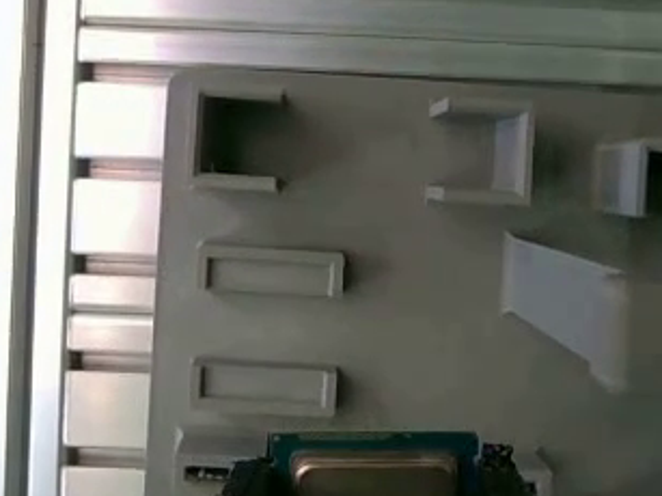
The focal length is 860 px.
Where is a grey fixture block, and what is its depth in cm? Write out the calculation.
Location: (643, 335)
Edges: (593, 374), (620, 270)
Size in the image = √((620 - 593)² + (374 - 270)²) = 107 px
True size ≈ 2.8 cm
Depth = focal length × true size / size in the image = 860 × 2.8 / 107 = 22.5 cm
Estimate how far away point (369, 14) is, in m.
0.357
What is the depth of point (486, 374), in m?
0.350
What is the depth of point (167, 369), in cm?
34.6
